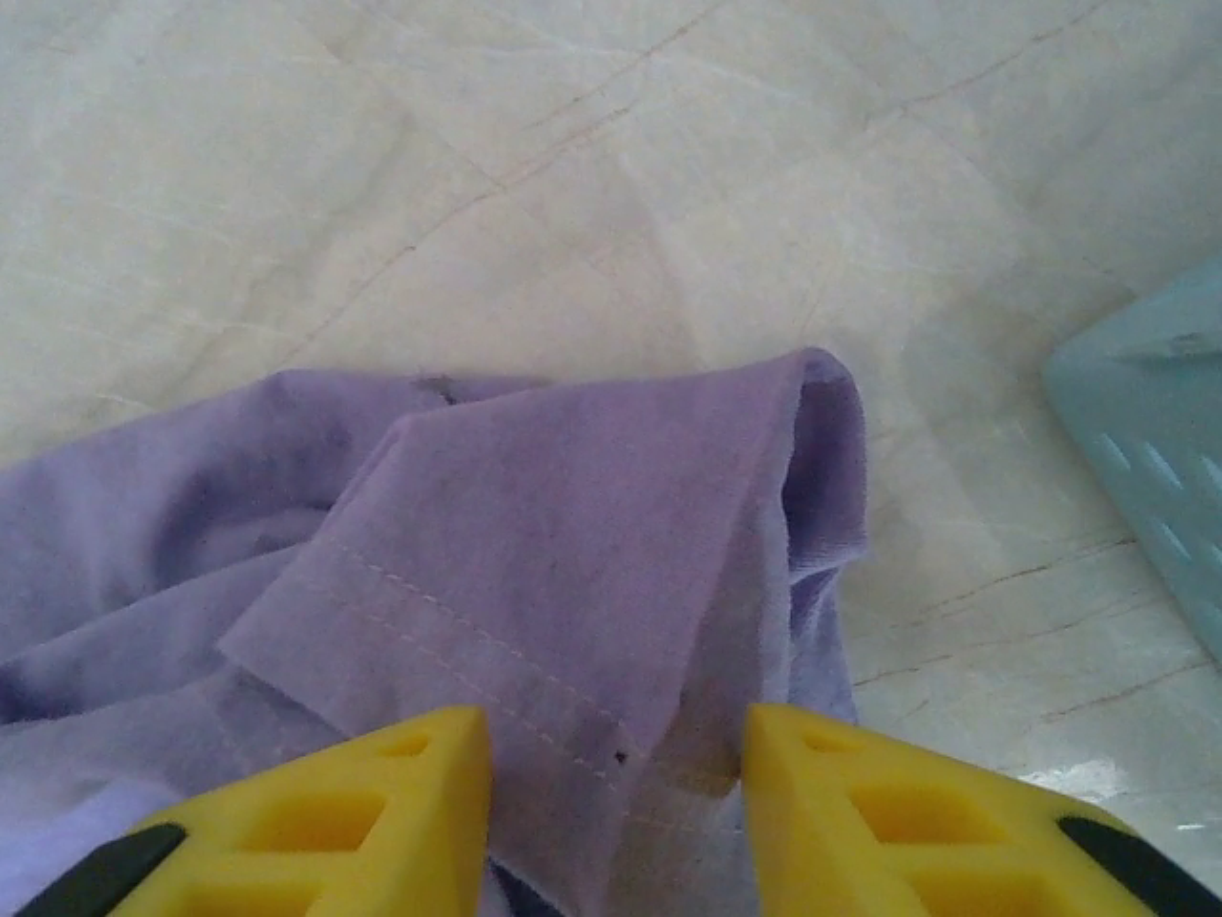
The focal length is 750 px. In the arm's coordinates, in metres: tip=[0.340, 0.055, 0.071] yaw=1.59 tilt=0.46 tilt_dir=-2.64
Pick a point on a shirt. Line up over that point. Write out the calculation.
Shirt: at (575, 554)
Going straight down, the gripper lands at: (630, 713)
Error right in the image ≈ -0.011 m
Error up in the image ≈ 0.020 m
Image right, in the arm's axes = (cos(yaw), sin(yaw)) = (cos(1.59), sin(1.59)) = (-0.019, 1.000)
Image up, in the arm's axes = (-sin(yaw), cos(yaw)) = (-1.000, -0.019)
Move = error right · image right + error up · image up = -0.011 · (-0.019, 1.000) + 0.020 · (-1.000, -0.019) = (-0.020, -0.011) m
New position = tip + move = (0.340, 0.055) + (-0.020, -0.011) = (0.320, 0.044) m
Length of the move = √((-0.020)² + (-0.011)²) = 0.023 m
Lined up before moving (within 0.02 m)? 0.023 ≥ 0.02, so no
